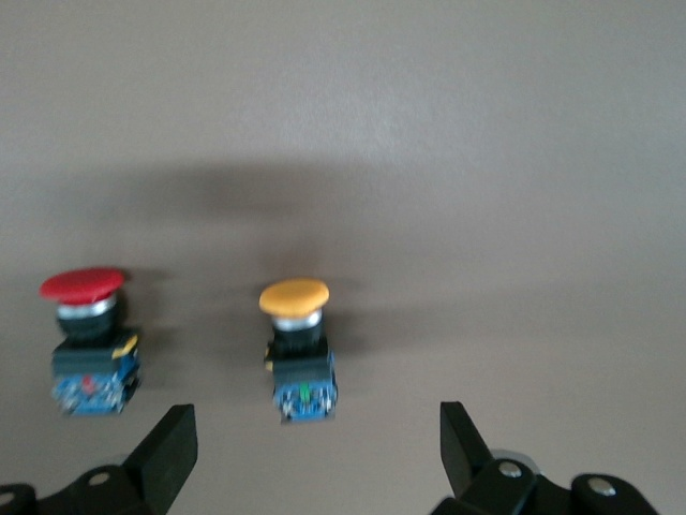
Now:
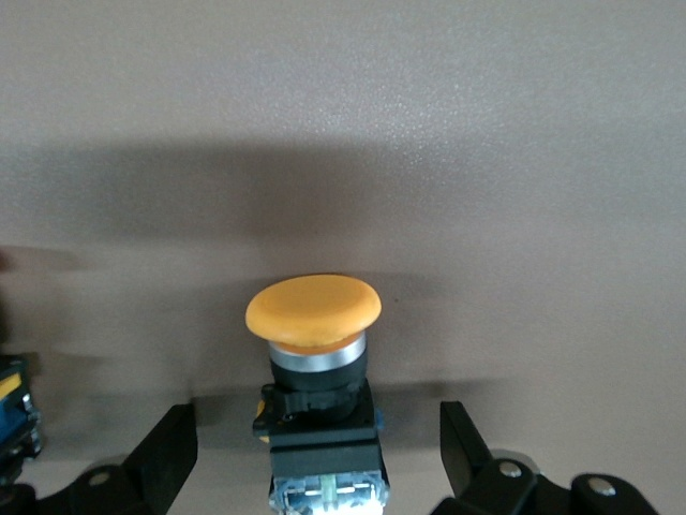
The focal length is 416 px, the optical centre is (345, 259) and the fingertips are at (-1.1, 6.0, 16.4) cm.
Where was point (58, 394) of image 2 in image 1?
[152, 349]
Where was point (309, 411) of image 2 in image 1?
[292, 351]
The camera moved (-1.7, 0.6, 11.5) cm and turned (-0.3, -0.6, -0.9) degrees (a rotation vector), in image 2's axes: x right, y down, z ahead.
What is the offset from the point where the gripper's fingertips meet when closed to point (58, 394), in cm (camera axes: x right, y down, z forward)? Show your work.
In image 1: (152, 349)
Lens distortion: small
Corrected for the turn = (152, 349) rotated by (0.3, 0.6, 0.9) degrees = (156, 343)
Shift in x = 156 − 58 = 98 px
Pixels from centre = 156 − 345 = -189 px
Depth = (focal length × move right − pixels from centre × move ahead) / shift = (416 × (-1.7) − (-189) × 11.5) / 98 = (-707.2 − (-2173.5)) / 98 = 1466.3 / 98 = 15.0 cm
Right of the camera = (x − centre x) × depth / focal length = (58 − 345) × 15.0 / 416 = -10.3 cm
Down from the camera = (y − centre y) × depth / focal length = (394 − 259) × 15.0 / 416 = 4.9 cm
Offset = (right, down, depth) − fingertips = (-10.3, 4.9, 15.0) − (-1.1, 6.0, 16.4) = (-9.2, -1.1, -1.4) cm
Between the fingers? no
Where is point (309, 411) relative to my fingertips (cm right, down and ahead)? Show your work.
In image 1: (292, 351)
Lens distortion: small
Corrected for the turn = (292, 351) rotated by (0.3, 0.6, 0.9) degrees = (295, 348)
Shift in y = 348 − 411 = -63 px
Pixels from centre = 348 − 259 = 89 px
Depth = (focal length × move down − pixels from centre × move ahead) / shift = (416 × 0.6 − 89 × 11.5) / (-63) = (249.6 − 1023.5) / (-63) = -773.9 / (-63) = 12.3 cm
Right of the camera = (x − centre x) × depth / focal length = (309 − 345) × 12.3 / 416 = -1.1 cm
Down from the camera = (y − centre y) × depth / focal length = (411 − 259) × 12.3 / 416 = 4.5 cm
Offset = (right, down, depth) − fingertips = (-1.1, 4.5, 12.3) − (-1.1, 6.0, 16.4) = (0.0, -1.5, -4.1) cm
Between the fingers? no
